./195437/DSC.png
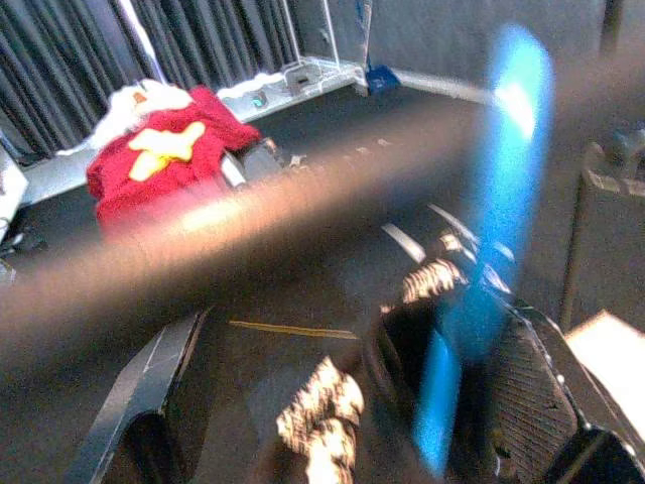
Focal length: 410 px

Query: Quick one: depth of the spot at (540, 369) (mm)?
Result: approximately 77 millimetres
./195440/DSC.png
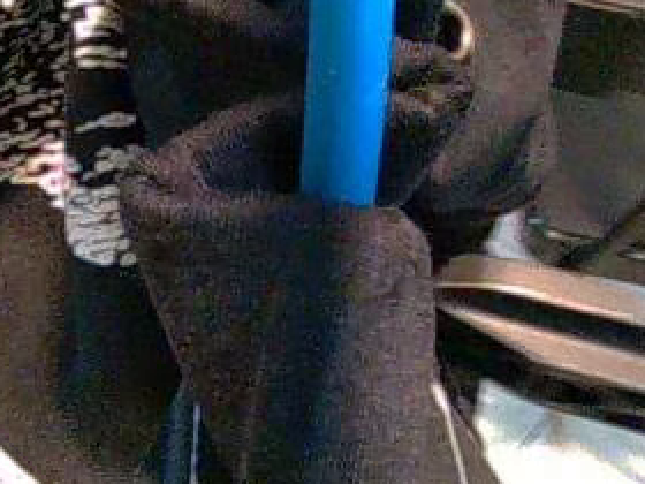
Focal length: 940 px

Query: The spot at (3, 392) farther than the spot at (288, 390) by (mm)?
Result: approximately 62 millimetres
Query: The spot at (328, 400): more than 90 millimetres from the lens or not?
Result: no
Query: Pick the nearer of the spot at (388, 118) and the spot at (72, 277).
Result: the spot at (388, 118)
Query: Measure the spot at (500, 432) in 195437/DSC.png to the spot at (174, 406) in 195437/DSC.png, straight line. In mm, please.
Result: approximately 64 millimetres
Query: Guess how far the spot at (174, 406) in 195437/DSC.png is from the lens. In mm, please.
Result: approximately 71 millimetres
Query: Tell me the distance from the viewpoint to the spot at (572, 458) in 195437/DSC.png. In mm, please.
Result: approximately 68 millimetres
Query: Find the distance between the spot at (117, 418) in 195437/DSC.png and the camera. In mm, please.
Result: approximately 67 millimetres
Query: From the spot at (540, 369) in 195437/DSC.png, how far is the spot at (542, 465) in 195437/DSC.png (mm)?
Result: approximately 17 millimetres
